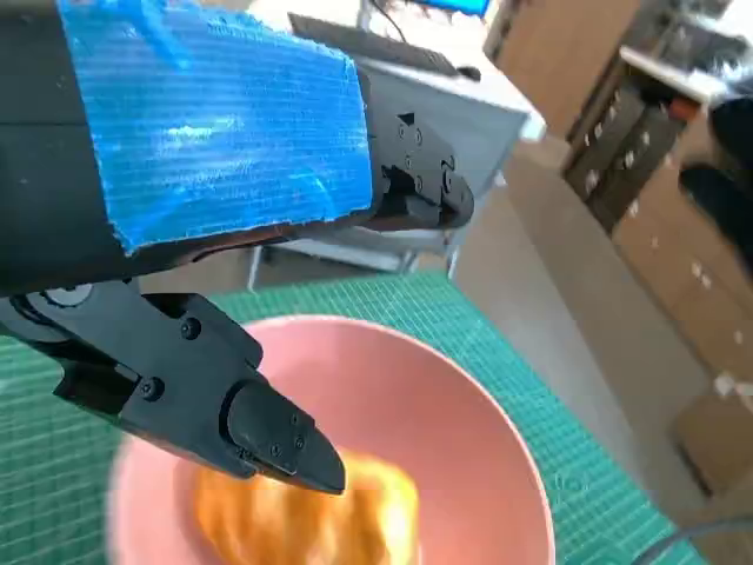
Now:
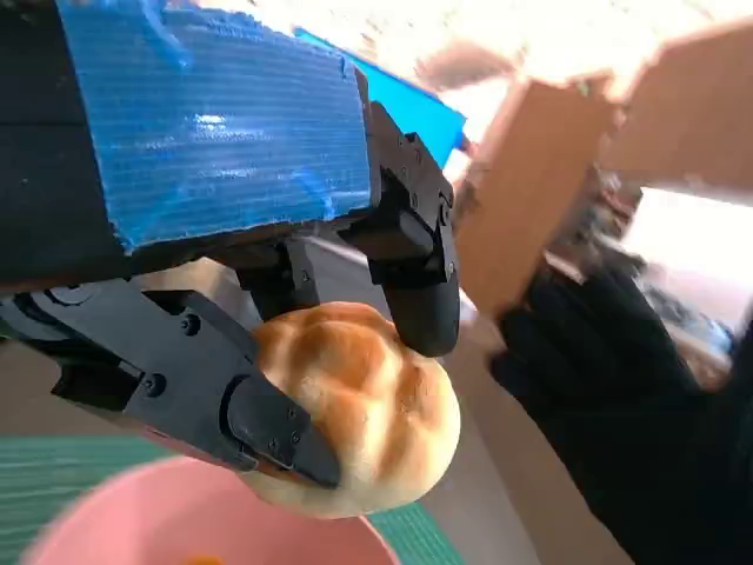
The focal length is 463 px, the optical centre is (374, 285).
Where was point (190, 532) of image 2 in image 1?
[282, 395]
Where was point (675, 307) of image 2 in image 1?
out of view
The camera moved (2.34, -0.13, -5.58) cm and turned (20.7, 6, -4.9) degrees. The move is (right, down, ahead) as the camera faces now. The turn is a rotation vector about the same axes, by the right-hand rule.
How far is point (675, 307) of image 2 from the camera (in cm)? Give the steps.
Same point in image 1: out of view, so can't triangulate
Estimated depth ≈ 267.9 cm
